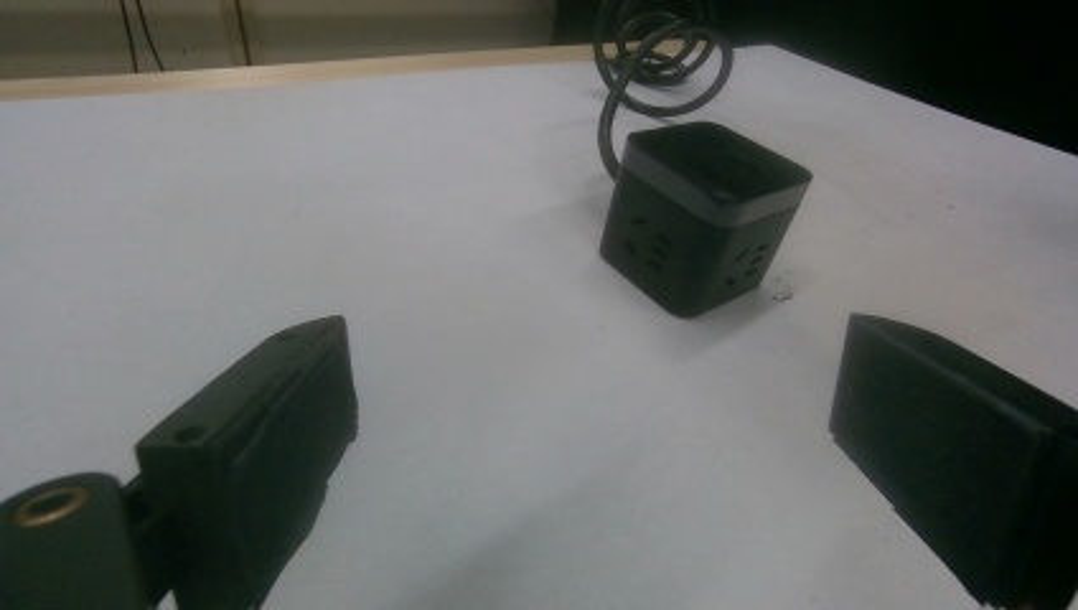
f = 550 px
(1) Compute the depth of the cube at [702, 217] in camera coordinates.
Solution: 20 cm
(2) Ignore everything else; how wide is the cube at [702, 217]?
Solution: 8 cm
